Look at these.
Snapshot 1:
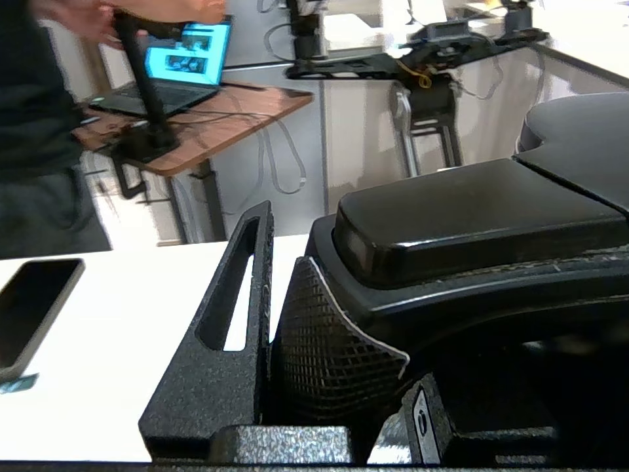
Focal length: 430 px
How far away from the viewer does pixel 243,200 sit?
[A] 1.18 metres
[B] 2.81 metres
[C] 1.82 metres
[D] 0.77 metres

[C]

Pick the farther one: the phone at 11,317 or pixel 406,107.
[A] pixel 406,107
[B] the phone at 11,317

[A]

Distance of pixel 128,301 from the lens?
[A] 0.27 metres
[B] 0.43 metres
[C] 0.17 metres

[B]

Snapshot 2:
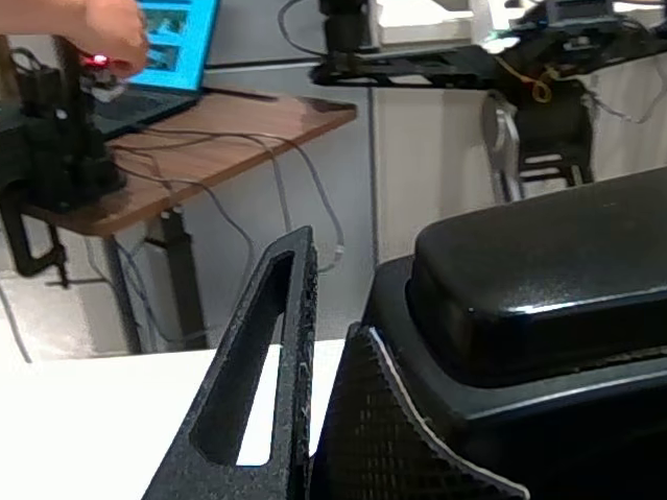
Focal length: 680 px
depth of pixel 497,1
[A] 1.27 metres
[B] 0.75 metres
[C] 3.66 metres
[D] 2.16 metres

[A]

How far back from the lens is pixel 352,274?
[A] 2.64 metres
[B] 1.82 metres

[B]

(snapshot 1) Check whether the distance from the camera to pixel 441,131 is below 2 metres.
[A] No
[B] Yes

[B]

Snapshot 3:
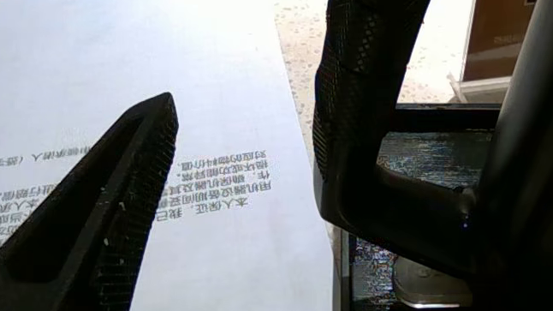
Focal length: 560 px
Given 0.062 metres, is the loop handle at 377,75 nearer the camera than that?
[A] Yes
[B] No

[B]

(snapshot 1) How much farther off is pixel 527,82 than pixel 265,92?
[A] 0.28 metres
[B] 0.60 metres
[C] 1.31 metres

[A]

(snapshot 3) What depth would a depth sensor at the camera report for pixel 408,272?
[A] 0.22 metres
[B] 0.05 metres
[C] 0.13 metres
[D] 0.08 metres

[A]

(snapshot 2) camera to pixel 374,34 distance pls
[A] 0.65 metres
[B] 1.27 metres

[B]

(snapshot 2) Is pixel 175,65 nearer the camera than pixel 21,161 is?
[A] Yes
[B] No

[B]

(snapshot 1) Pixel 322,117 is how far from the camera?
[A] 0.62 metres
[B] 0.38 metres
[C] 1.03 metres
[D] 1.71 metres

[D]

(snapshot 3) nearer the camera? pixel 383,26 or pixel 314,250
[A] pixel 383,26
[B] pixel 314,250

[A]

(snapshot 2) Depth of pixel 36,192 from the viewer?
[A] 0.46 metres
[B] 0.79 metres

[B]

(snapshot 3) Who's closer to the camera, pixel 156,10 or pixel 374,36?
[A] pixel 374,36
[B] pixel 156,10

[A]

